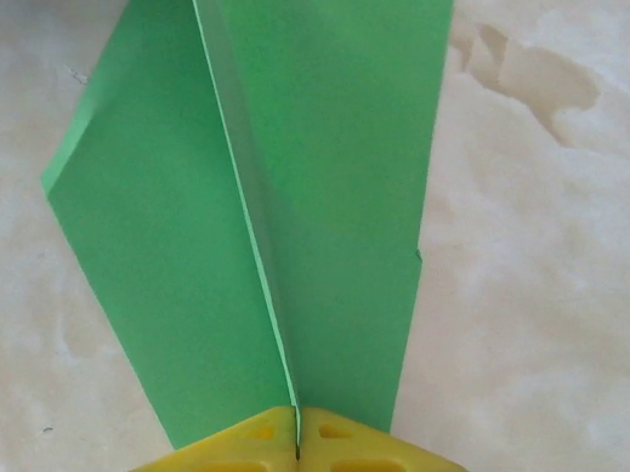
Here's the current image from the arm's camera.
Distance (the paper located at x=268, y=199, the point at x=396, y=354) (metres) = 0.048
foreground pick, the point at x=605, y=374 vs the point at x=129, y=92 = point at x=605, y=374
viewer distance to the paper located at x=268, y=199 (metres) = 0.119
